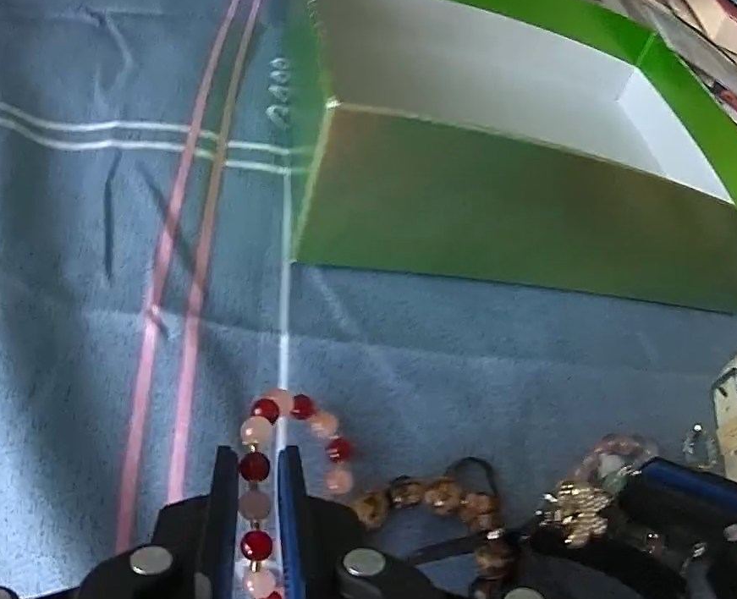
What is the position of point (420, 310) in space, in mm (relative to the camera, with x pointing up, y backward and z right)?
(-4, -195, 20)

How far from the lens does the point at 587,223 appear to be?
0.18 metres

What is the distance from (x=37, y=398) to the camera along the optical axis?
132 millimetres

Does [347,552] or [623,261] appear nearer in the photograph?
[347,552]

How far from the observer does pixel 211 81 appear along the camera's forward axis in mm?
242

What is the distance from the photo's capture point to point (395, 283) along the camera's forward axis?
0.20 metres

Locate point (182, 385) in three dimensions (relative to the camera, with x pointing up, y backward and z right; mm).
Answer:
(-27, -152, -57)

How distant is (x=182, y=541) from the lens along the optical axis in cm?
7.8

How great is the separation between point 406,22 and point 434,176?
0.665 ft

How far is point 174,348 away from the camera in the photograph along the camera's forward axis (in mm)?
158

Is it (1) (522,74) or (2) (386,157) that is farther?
(1) (522,74)

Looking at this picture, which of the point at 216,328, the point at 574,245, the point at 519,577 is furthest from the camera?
the point at 574,245

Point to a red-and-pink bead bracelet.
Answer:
(299, 407)

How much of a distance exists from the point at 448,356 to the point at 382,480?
54 millimetres

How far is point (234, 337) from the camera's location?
16.7 cm

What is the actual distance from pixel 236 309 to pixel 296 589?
11.4 cm

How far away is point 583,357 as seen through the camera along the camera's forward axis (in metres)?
0.21

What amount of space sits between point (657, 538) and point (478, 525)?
6.3 cm
